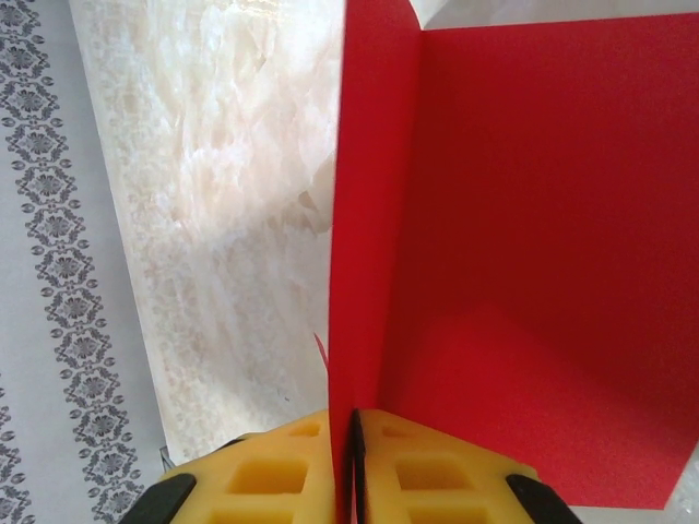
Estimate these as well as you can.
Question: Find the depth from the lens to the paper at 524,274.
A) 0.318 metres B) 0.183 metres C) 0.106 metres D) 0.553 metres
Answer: C)

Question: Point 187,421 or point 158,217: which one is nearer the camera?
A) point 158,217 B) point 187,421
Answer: A)

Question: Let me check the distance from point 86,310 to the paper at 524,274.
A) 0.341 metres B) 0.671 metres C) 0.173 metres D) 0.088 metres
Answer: B)

